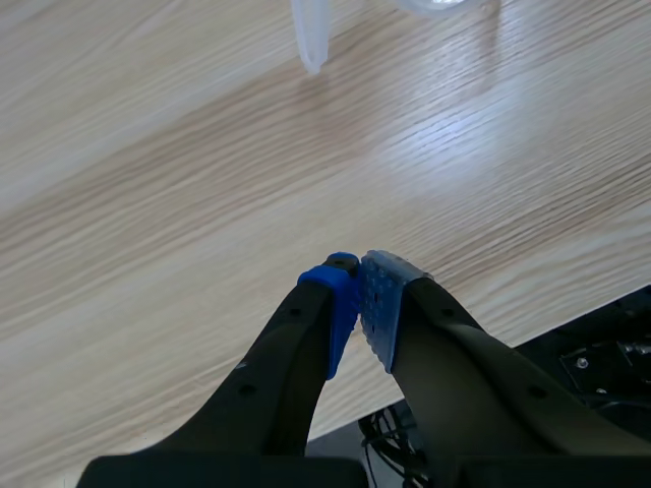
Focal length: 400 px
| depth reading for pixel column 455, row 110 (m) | 0.215 |
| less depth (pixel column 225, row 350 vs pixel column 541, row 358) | pixel column 225, row 350 |
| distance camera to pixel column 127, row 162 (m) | 0.248 |
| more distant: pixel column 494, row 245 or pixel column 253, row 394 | pixel column 494, row 245 |
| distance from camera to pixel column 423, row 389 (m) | 0.090 |
